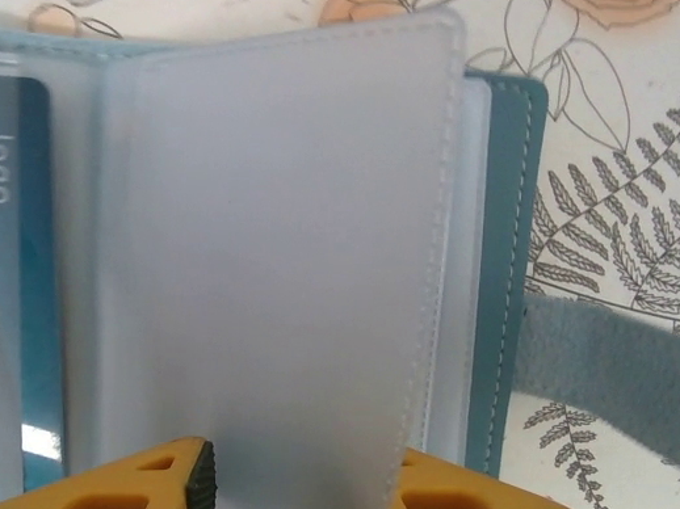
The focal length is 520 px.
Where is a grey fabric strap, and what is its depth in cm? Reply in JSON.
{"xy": [612, 367], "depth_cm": 11.1}
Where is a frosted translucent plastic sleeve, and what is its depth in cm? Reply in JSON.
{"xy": [271, 249], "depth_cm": 7.4}
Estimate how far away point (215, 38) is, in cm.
9.6
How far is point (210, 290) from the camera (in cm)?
8.4
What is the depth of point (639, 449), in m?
0.119
